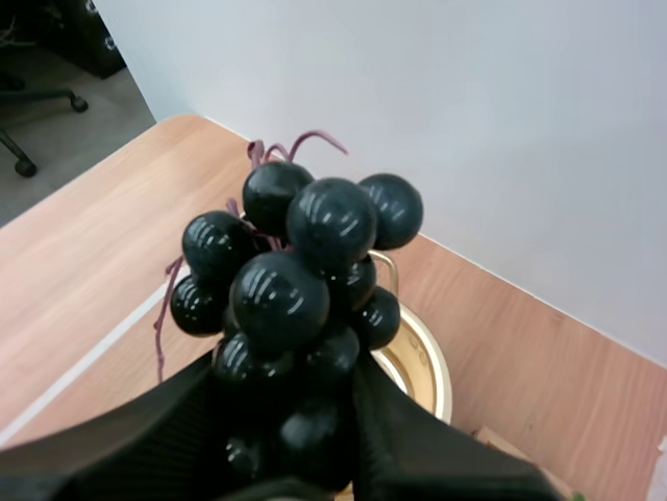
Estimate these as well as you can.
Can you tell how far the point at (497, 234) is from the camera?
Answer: Approx. 38.0 cm
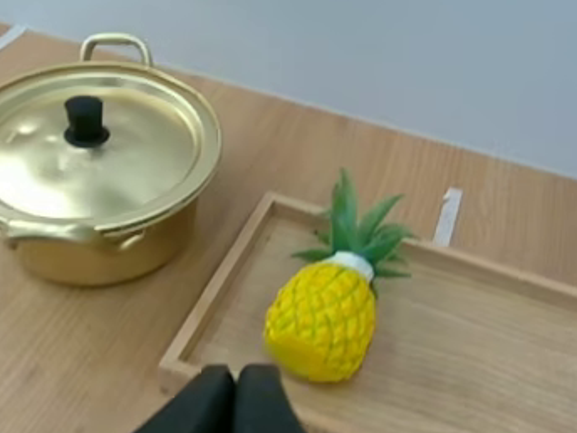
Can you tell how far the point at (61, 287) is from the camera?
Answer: Approx. 43.2 cm
